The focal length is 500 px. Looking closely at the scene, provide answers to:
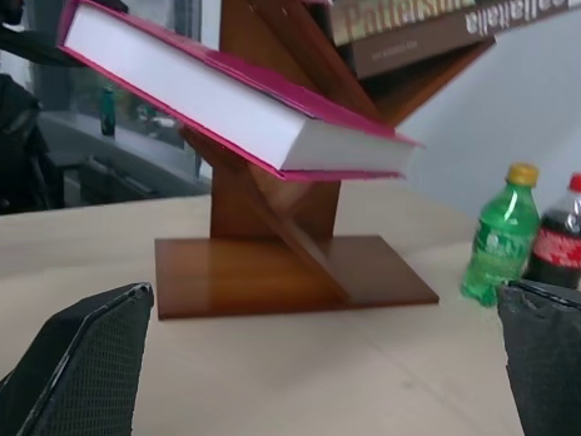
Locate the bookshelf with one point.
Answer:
(286,272)

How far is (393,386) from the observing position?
1.344ft

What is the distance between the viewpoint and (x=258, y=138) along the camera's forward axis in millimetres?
282

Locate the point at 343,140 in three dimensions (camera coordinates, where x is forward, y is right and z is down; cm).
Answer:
(32.7, 3.4, -5.0)

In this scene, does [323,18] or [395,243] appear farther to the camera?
[395,243]

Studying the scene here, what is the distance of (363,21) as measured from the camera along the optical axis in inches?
15.64

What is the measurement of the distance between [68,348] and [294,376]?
35.9 centimetres

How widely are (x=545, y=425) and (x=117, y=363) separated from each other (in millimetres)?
72

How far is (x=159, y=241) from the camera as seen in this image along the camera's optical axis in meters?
0.596

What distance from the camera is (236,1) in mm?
530

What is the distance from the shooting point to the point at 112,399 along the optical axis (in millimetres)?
78

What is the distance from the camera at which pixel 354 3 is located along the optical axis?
39.0 centimetres

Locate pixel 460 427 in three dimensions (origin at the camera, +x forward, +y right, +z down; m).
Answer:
(0.373, 0.130, 0.161)

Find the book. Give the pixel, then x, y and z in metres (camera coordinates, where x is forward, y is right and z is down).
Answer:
[223,90], at (0.290, -0.039, -0.073)

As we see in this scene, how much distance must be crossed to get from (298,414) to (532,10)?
38.5 cm

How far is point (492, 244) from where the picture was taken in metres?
0.542

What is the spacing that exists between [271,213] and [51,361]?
1.370 feet

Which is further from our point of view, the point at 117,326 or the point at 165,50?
the point at 165,50

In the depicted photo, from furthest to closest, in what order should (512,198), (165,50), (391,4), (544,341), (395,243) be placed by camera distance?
(395,243)
(512,198)
(391,4)
(165,50)
(544,341)
